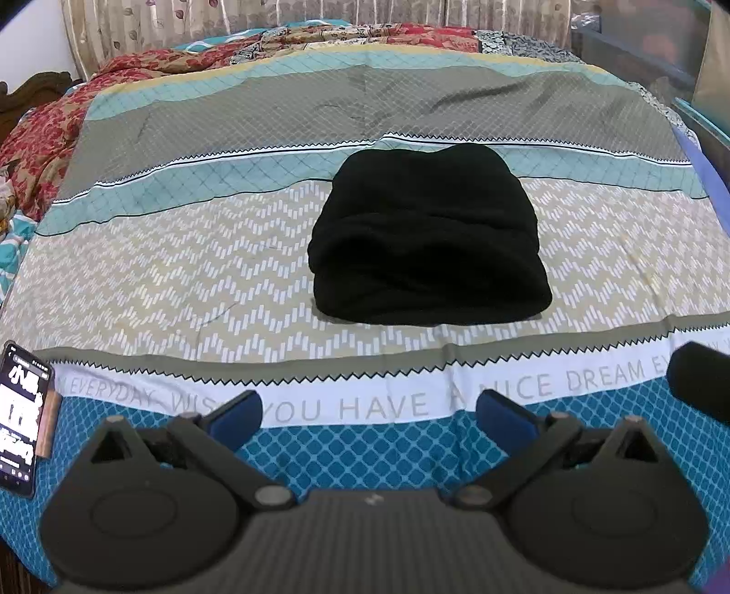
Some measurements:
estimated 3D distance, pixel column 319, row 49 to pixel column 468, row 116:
35.4cm
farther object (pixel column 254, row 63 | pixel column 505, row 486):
Pixel column 254, row 63
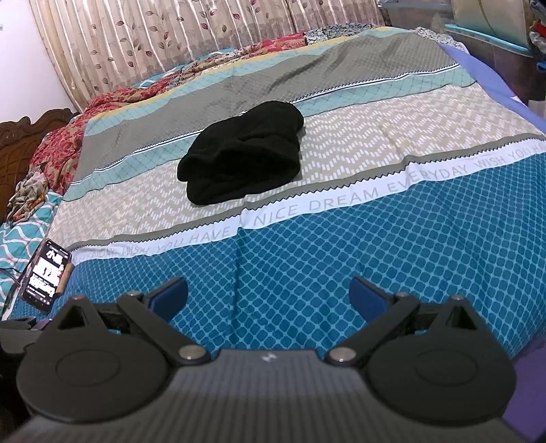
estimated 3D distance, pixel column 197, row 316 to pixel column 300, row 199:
19.0cm
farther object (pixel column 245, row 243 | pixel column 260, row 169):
Pixel column 260, row 169
